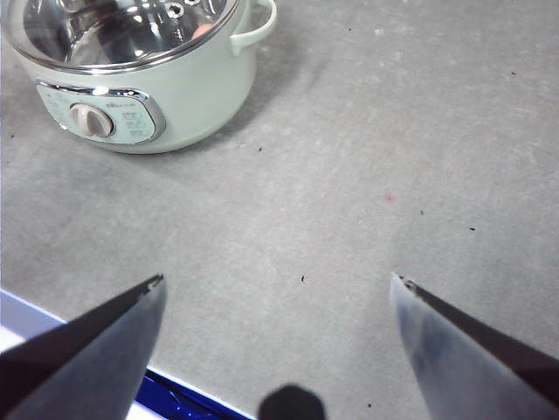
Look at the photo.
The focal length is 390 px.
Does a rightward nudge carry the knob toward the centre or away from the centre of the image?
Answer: toward the centre
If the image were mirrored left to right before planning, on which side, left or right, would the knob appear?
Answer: right
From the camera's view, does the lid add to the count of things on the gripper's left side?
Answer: yes
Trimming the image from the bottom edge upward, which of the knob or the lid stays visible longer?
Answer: the lid
